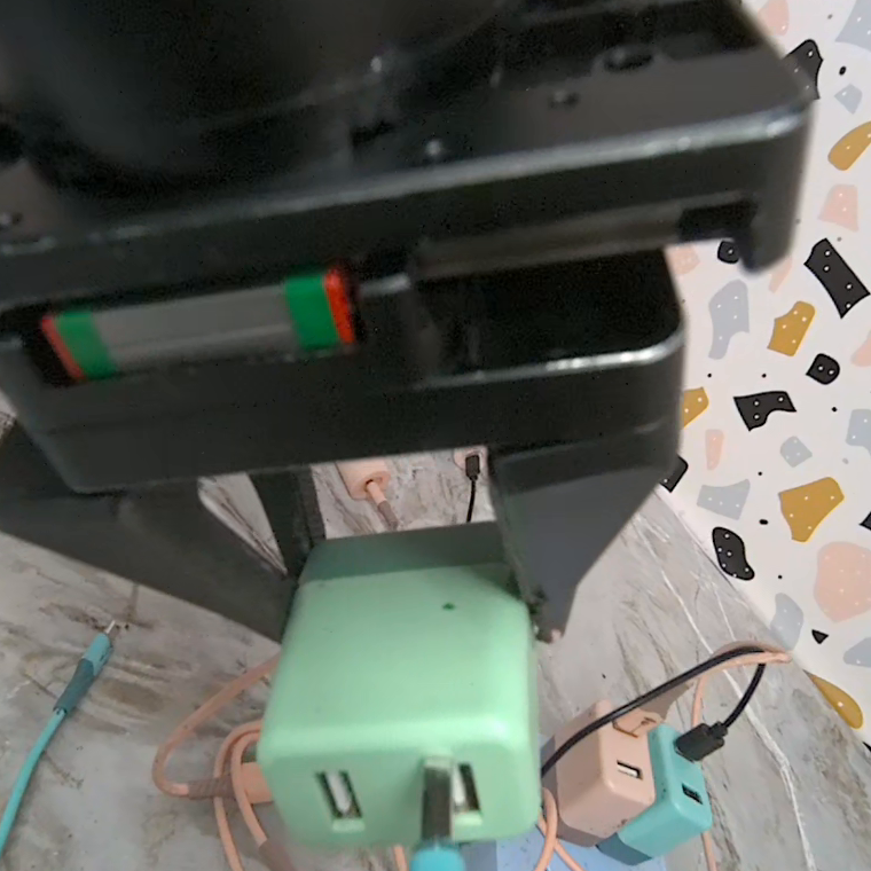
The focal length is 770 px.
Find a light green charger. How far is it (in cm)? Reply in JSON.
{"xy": [405, 658], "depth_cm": 11.7}
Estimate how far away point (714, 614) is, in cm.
58.4
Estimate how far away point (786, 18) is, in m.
0.555
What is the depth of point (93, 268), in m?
0.069
